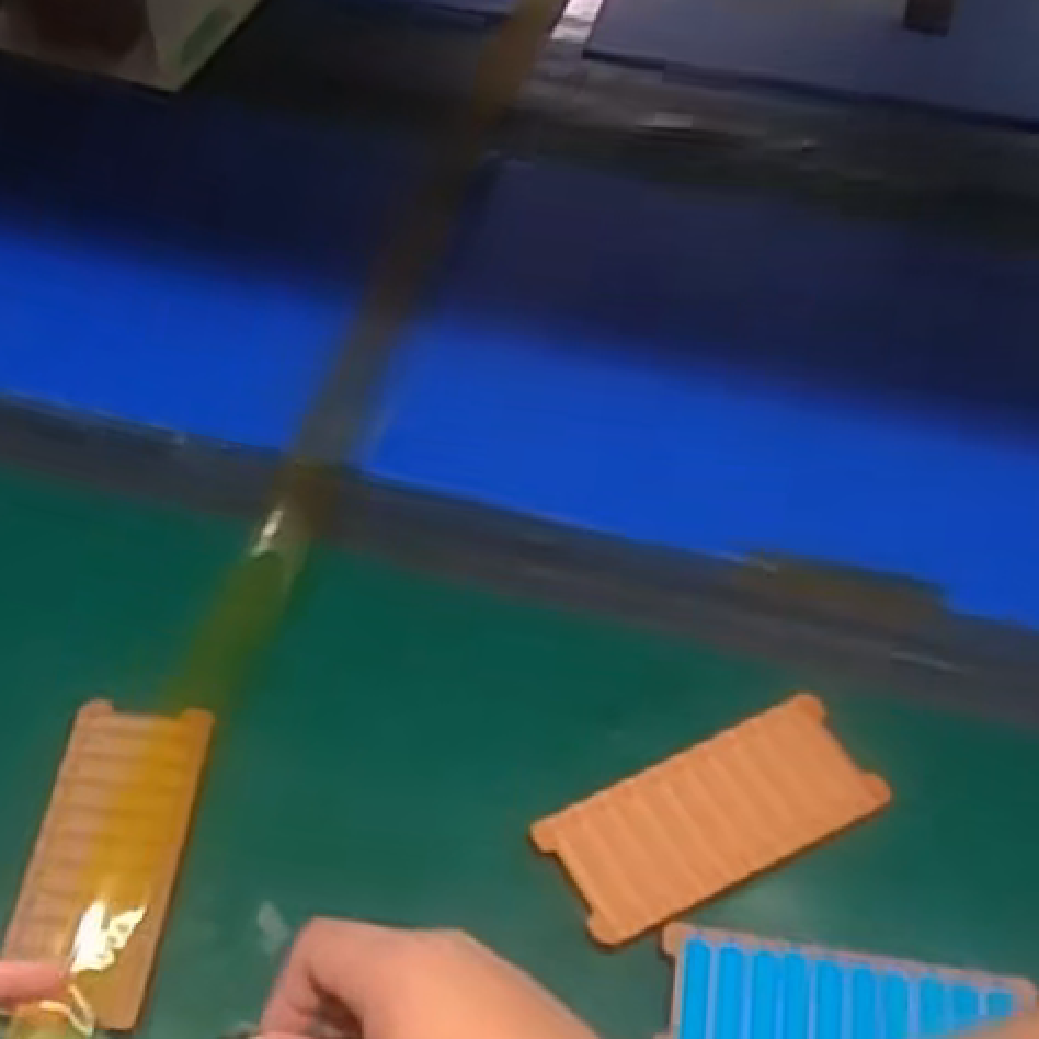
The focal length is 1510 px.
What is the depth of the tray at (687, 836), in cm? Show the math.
Edges: (585, 928), (886, 781)
Real size ≈ 17.4 cm
Apparent size = √((886 − 585)² + (928 − 781)²) = 335 px
Depth = focal length × real size / apparent size = 1510 × 17.4 / 335 = 78.4 cm
